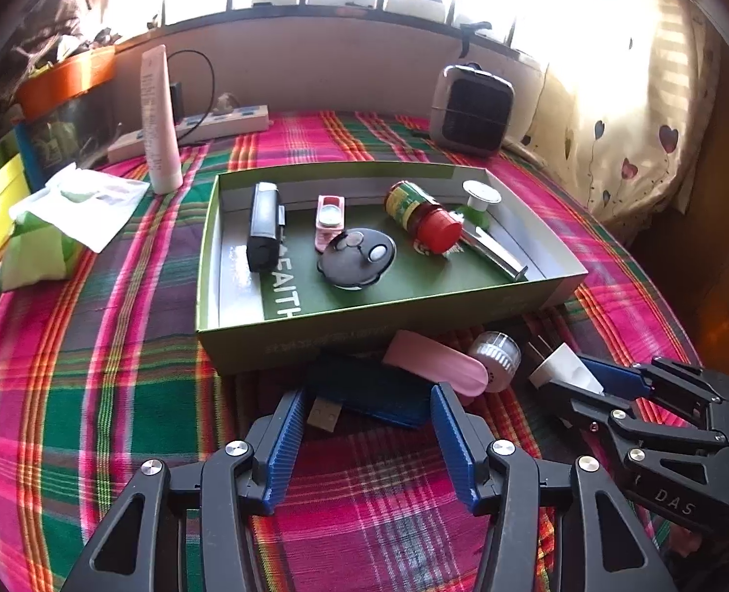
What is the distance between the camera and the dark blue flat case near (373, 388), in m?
0.120 meters
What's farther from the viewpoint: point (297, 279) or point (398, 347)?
point (297, 279)
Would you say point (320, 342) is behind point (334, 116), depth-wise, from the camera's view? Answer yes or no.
no
